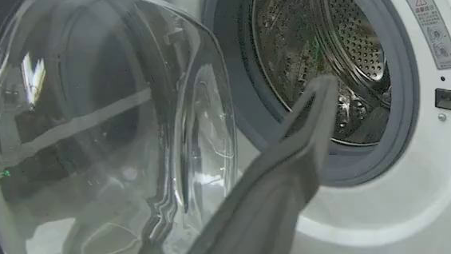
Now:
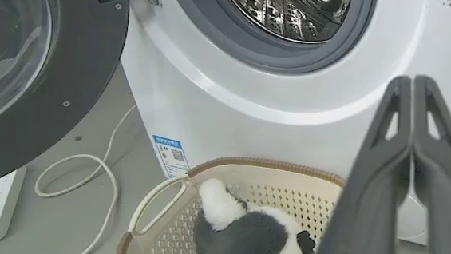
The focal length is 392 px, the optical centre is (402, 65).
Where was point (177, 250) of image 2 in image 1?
out of view
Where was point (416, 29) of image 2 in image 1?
out of view
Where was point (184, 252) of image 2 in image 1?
out of view
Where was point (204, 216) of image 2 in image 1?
out of view
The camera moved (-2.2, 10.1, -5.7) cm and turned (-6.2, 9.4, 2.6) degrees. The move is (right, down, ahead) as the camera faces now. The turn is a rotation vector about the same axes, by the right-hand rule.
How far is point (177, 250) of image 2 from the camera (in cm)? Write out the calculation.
Match in image 1: out of view, so can't triangulate
Depth by eye ≈ 61.0 cm
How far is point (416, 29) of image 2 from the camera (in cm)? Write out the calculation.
Match in image 1: out of view, so can't triangulate
Depth by eye ≈ 49.0 cm
